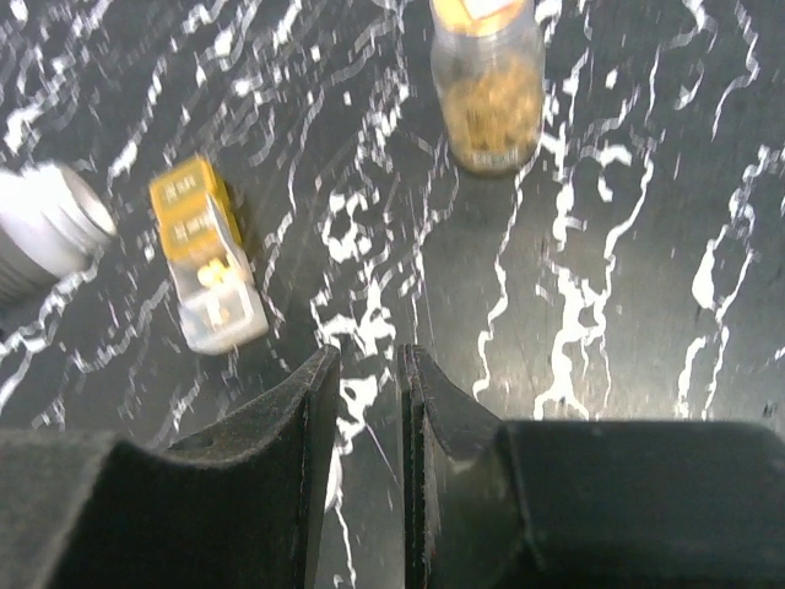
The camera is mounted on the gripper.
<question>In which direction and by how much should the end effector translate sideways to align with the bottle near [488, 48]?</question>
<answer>From here, 1.9 inches right.</answer>
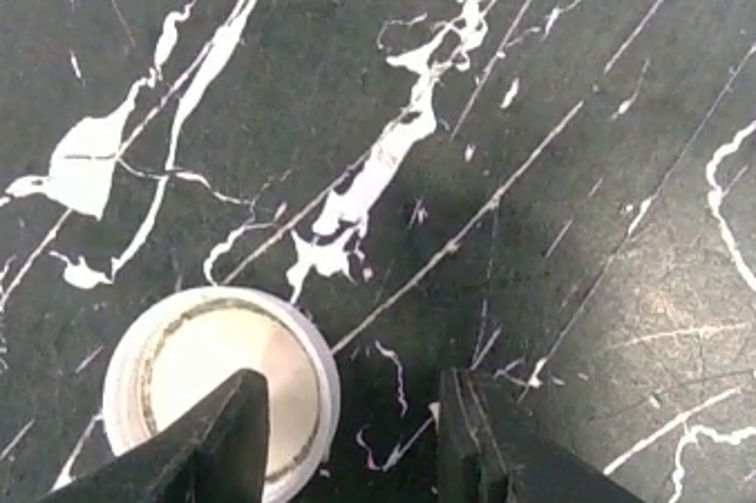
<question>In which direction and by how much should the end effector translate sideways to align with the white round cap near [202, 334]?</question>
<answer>From here, 1.1 inches left.</answer>
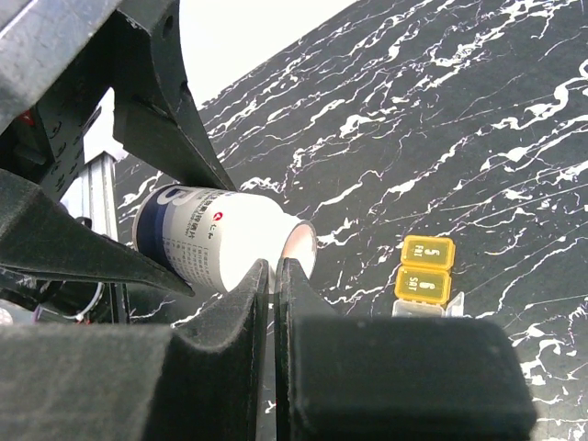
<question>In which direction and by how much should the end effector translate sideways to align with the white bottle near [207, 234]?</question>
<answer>From here, 1.2 inches left.</answer>
